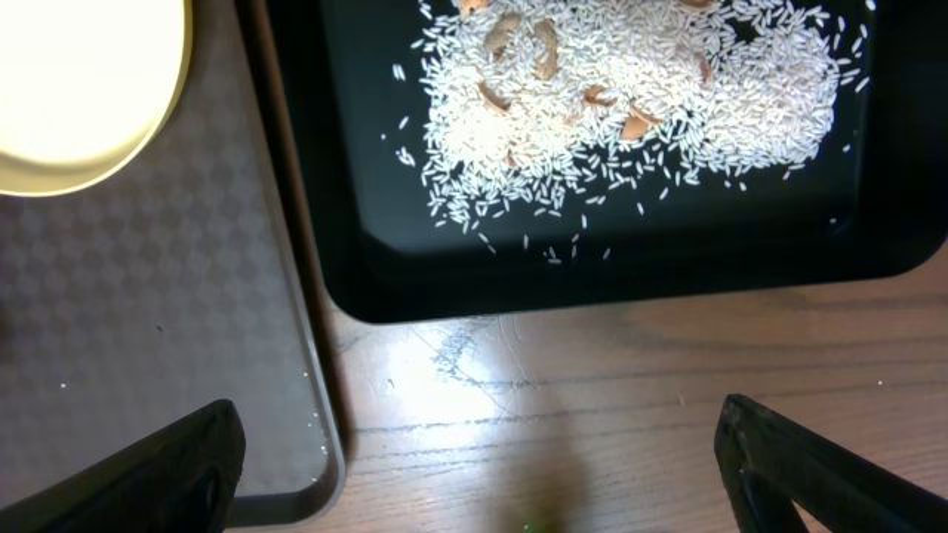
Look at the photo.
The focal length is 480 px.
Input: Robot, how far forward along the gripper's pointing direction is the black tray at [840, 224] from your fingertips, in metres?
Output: Approx. 0.155 metres.
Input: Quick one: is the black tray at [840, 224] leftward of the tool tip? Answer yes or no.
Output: No.
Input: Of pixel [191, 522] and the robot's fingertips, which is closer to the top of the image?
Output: The robot's fingertips.
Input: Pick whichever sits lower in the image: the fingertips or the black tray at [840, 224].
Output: The fingertips.
